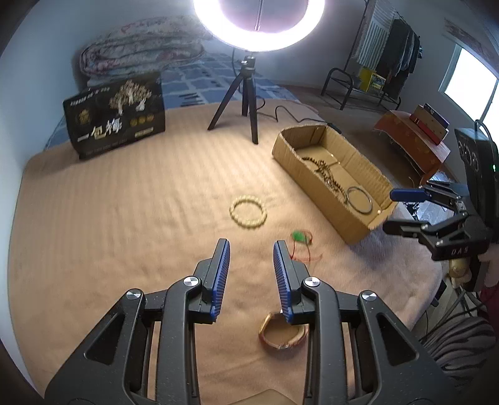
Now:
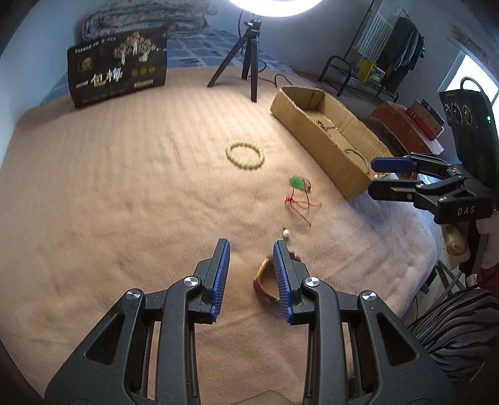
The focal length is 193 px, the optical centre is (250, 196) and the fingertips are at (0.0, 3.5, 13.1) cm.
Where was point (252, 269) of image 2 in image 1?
[256, 323]
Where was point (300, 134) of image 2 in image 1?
[302, 182]
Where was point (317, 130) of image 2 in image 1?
[318, 181]
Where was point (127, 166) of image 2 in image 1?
[137, 230]
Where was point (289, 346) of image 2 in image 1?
[290, 381]
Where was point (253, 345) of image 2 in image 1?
[259, 381]
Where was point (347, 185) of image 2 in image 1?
[348, 233]
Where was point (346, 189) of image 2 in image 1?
[347, 236]
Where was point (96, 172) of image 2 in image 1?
[109, 235]
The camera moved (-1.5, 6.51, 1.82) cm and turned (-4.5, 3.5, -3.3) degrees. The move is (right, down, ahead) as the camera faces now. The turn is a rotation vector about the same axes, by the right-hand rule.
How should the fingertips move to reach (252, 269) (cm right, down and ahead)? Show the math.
In image 1: (256, 323)
Lens distortion: too large to triangulate
Depth ≈ 20.1 cm
Right of the camera ≈ 0.2 cm
Down from the camera ≈ 8.0 cm
From the fingertips = (right, down, depth) − fingertips = (0.2, 8.0, 20.1) − (0.0, 3.5, 13.1) = (0.2, 4.5, 7.0) cm
Between the fingers? no
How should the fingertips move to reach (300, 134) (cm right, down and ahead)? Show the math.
In image 1: (302, 182)
Lens distortion: too large to triangulate
Depth ≈ 33.4 cm
Right of the camera ≈ 9.3 cm
Down from the camera ≈ -11.6 cm
From the fingertips = (right, down, depth) − fingertips = (9.3, -11.6, 33.4) − (0.0, 3.5, 13.1) = (9.3, -15.1, 20.3) cm
Between the fingers? no
